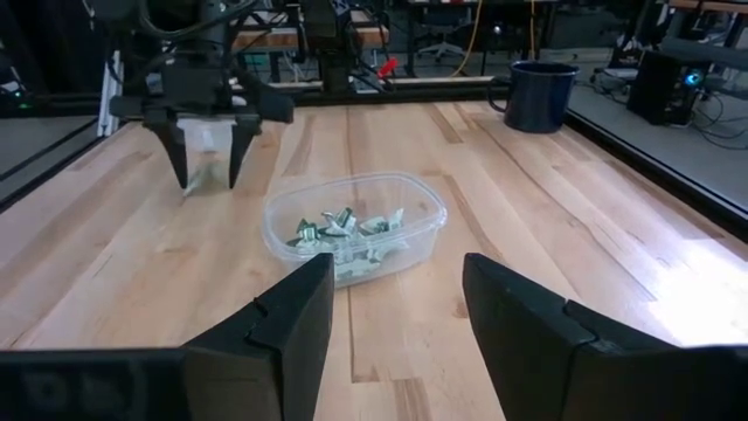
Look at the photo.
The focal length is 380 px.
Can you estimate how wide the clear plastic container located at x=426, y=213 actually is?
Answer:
Somewhere near 14.2 cm.
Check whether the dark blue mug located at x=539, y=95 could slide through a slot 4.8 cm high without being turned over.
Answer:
no
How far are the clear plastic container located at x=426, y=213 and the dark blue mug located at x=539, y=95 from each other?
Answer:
33.5 cm
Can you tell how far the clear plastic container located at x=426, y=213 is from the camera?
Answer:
It's roughly 34.0 cm from the lens.
